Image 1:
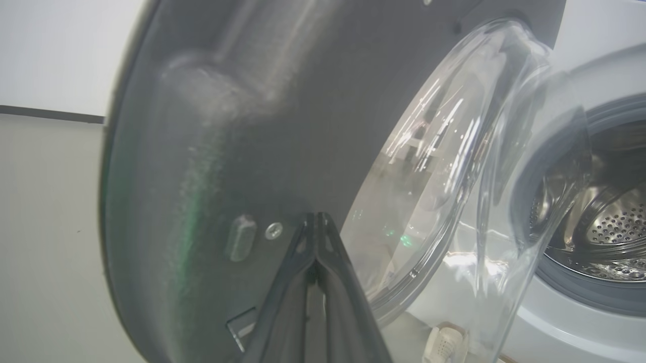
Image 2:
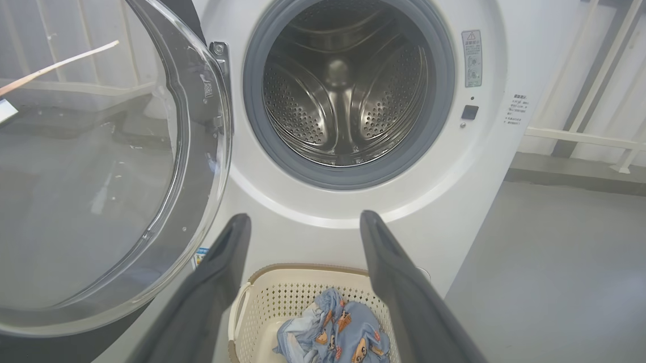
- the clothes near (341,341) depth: 0.49 m
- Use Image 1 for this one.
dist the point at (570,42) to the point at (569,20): 0.03 m
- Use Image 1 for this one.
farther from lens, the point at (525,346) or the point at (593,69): the point at (525,346)
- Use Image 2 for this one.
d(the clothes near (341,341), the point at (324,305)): 0.08 m
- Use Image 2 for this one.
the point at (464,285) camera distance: 0.74 m
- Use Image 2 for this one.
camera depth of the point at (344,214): 0.55 m
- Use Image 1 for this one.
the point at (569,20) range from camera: 0.30 m
